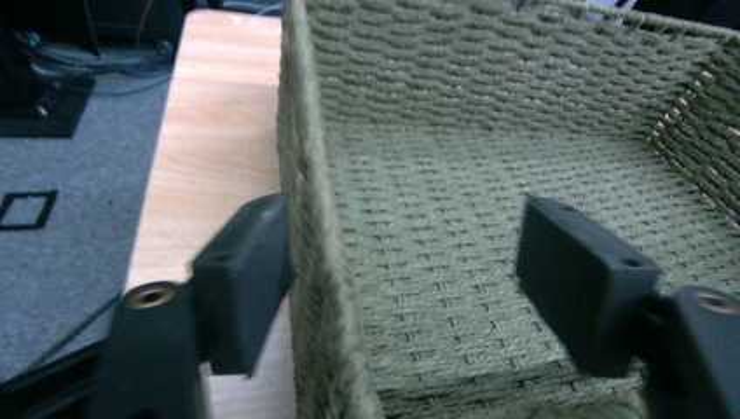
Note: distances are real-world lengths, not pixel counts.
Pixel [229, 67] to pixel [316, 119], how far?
28.0 centimetres
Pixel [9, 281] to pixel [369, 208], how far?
89.8 centimetres
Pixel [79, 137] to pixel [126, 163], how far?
17.3 centimetres
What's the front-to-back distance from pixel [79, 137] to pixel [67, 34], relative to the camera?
16.0 centimetres
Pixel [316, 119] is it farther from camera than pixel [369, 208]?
no
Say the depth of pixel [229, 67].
34.6 centimetres
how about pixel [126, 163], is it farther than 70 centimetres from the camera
yes
